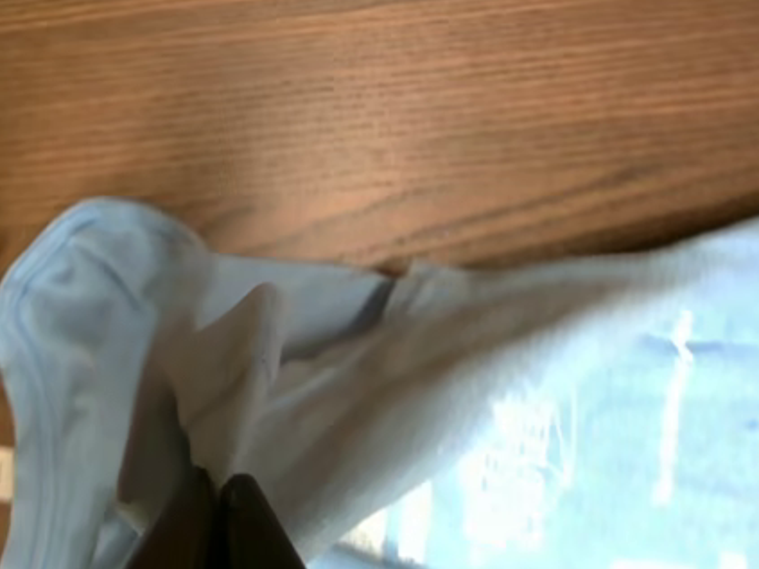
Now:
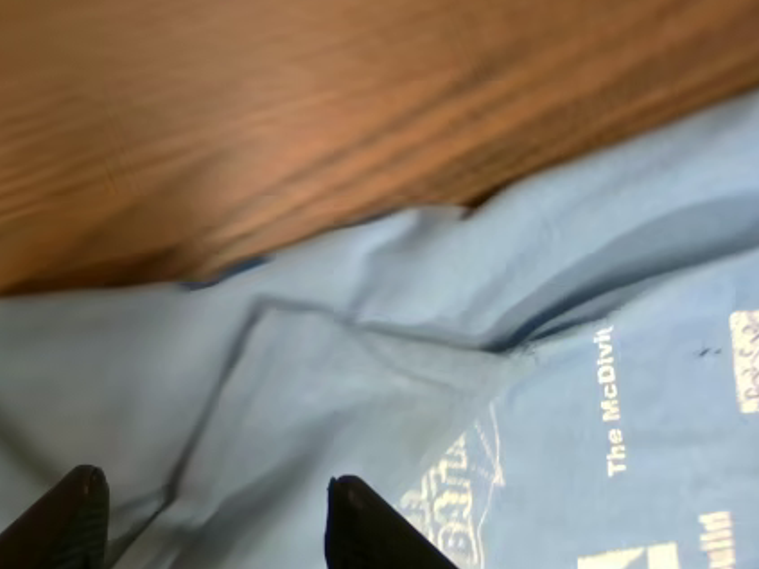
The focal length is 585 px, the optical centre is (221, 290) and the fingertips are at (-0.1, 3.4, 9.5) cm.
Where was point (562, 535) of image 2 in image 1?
[607, 539]
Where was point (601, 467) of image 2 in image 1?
[650, 495]
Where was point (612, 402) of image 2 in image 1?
[671, 447]
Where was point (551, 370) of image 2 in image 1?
[624, 404]
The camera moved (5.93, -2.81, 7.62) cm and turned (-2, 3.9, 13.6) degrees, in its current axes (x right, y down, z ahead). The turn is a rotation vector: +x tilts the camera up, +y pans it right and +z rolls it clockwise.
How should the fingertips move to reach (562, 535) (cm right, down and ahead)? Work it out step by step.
Same point in image 1: (607, 539)
Lens distortion: small
Corrected for the turn = (607, 539) rotated by (2, -3.9, -13.6) degrees = (591, 418)
Shift in y = 418 − 535 = -117 px
Pixels from centre = 418 − 290 = 128 px
Depth = (focal length × move down − pixels from centre × move ahead) / shift = (585 × (-2.81) − 128 × 7.62) / (-117) = (-1643.85 − 975.36) / (-117) = -2619.21 / (-117) = 22.4 cm
Right of the camera ≈ 13.2 cm
Down from the camera ≈ 9.5 cm
Offset = (right, down, depth) − fingertips = (13.2, 9.5, 22.4) − (-0.1, 3.4, 9.5) = (13.3, 6.1, 12.9) cm
Would the fingertips close on that exact spot? no
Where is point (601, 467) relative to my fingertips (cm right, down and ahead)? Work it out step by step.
Same point in image 1: (650, 495)
Lens distortion: small
Corrected for the turn = (650, 495) rotated by (2, -3.9, -13.6) degrees = (620, 368)
Shift in y = 368 − 467 = -99 px
Pixels from centre = 368 − 290 = 78 px
Depth = (focal length × move down − pixels from centre × move ahead) / shift = (585 × (-2.81) − 78 × 7.62) / (-99) = (-1643.85 − 594.36) / (-99) = -2238.21 / (-99) = 22.6 cm
Right of the camera ≈ 14.9 cm
Down from the camera ≈ 6.9 cm
Offset = (right, down, depth) − fingertips = (14.9, 6.9, 22.6) − (-0.1, 3.4, 9.5) = (15.0, 3.5, 13.1) cm
Would the fingertips close on that exact spot? no
